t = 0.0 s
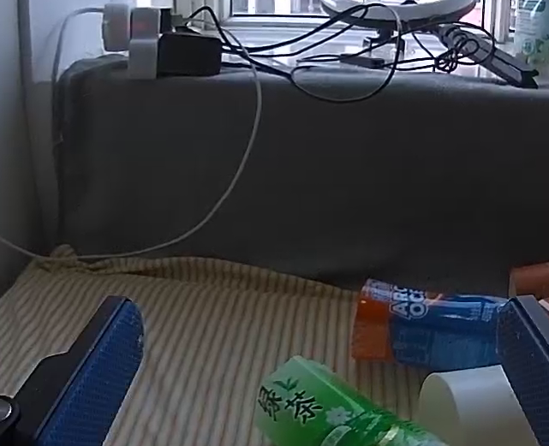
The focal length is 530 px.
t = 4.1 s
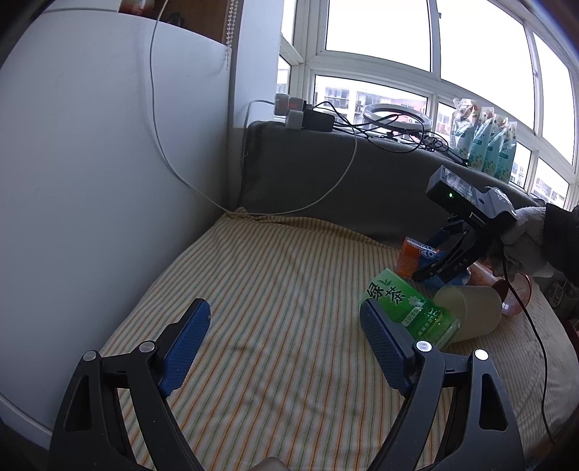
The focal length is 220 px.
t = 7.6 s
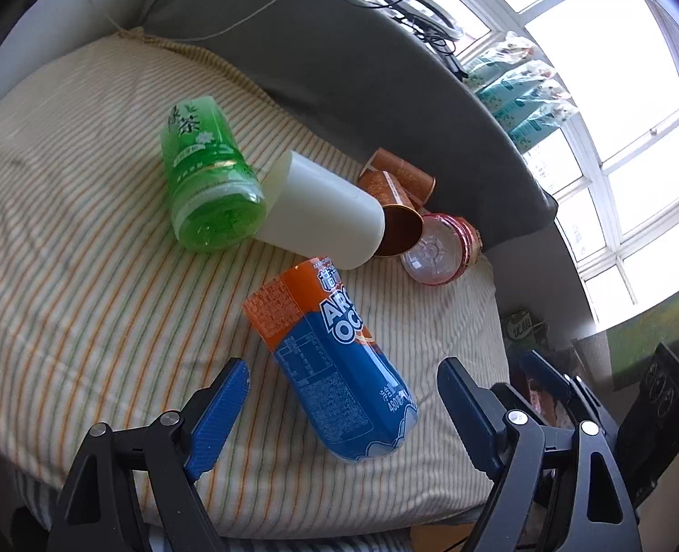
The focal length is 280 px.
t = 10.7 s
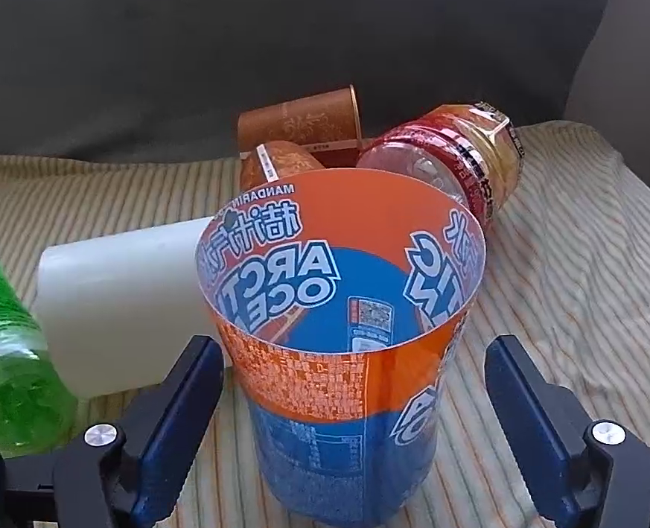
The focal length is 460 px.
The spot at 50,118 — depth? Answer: 36.5 centimeters
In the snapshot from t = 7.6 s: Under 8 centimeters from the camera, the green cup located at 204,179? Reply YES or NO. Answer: NO
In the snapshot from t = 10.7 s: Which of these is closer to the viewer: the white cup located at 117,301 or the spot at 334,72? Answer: the white cup located at 117,301
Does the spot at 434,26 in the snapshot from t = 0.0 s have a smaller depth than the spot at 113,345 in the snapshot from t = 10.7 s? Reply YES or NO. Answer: NO
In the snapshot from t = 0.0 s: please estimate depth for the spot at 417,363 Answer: 37.3 centimeters
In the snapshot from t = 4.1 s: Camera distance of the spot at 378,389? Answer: 16.6 centimeters
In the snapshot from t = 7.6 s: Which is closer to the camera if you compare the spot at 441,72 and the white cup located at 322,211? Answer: the white cup located at 322,211
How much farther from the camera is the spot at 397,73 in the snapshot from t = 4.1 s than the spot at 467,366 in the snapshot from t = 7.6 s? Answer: 47.0 centimeters
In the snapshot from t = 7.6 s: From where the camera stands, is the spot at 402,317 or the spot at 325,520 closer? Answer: the spot at 325,520
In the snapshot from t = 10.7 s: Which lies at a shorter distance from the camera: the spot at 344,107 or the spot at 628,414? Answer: the spot at 628,414
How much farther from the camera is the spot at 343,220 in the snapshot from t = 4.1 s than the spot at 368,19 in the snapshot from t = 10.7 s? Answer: 8.7 centimeters
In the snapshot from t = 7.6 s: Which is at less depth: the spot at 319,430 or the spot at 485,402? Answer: the spot at 485,402
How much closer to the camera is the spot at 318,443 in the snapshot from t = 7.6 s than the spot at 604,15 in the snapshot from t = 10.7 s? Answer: 20.5 centimeters
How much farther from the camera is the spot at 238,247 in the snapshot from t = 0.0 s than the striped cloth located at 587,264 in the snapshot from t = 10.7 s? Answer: 27.5 centimeters
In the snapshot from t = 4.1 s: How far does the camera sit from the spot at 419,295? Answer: 20.4 centimeters
